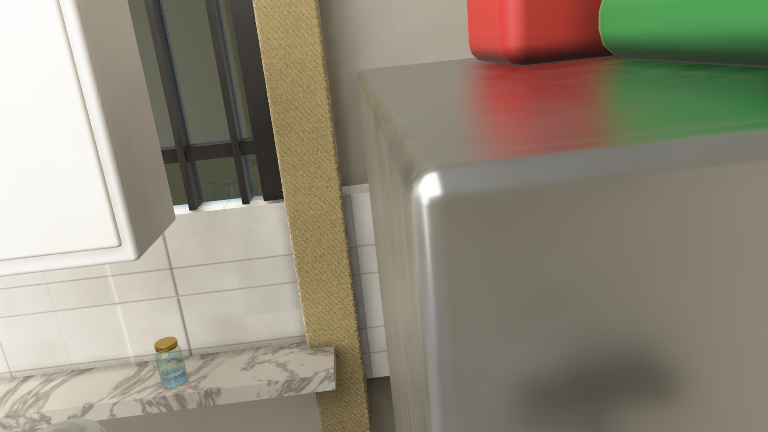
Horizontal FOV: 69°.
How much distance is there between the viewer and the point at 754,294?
261 millimetres

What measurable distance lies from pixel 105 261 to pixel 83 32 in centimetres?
36.3

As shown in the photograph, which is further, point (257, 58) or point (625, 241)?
point (257, 58)

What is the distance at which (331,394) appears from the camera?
5.676 feet

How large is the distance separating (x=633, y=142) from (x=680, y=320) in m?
0.088

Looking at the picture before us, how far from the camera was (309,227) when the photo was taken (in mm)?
1564

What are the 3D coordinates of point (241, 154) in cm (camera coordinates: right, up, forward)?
(-40.3, 17.4, 157.4)

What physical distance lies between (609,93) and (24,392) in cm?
179.6

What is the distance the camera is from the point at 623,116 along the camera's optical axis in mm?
314

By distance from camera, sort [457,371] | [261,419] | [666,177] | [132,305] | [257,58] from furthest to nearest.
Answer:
[261,419] > [132,305] > [257,58] > [457,371] > [666,177]

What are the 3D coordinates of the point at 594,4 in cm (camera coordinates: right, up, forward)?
(27.1, 27.3, 71.8)

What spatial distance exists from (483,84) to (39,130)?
68.9 cm

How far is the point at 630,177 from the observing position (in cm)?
24.0

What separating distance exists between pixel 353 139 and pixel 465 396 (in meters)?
1.485

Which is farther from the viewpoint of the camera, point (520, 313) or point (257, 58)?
point (257, 58)

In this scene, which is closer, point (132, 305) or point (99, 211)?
point (99, 211)

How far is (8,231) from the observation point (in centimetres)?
89.5

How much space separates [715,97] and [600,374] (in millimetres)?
197

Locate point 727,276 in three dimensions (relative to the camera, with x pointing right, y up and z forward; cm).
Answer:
(15.8, -2.8, 25.7)

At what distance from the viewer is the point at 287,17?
1.397 m

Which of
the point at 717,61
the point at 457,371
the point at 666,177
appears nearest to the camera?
the point at 666,177

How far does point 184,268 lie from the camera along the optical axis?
1.626 m

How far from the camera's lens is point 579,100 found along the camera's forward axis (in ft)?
1.288
